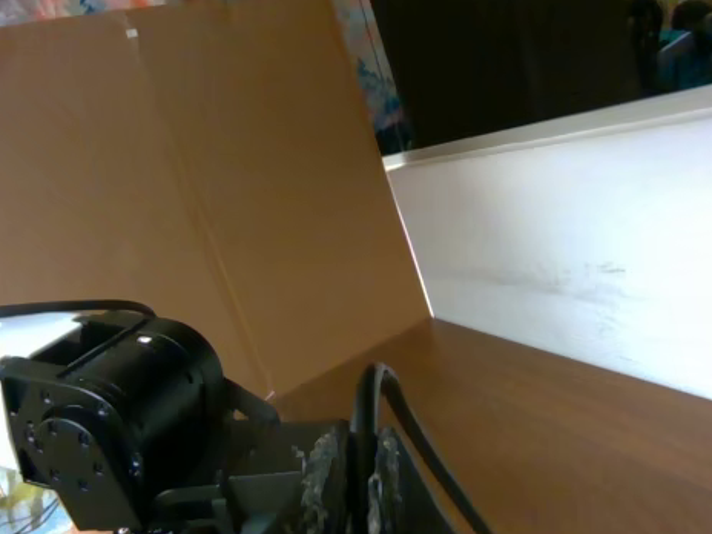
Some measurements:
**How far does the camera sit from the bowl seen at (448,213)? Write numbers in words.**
Not in this picture.

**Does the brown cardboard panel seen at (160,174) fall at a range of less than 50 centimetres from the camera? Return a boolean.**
False

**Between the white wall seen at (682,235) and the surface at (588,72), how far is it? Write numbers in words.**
Ninety-three centimetres.

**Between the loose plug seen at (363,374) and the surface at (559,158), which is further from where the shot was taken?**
No loose plug in this image.

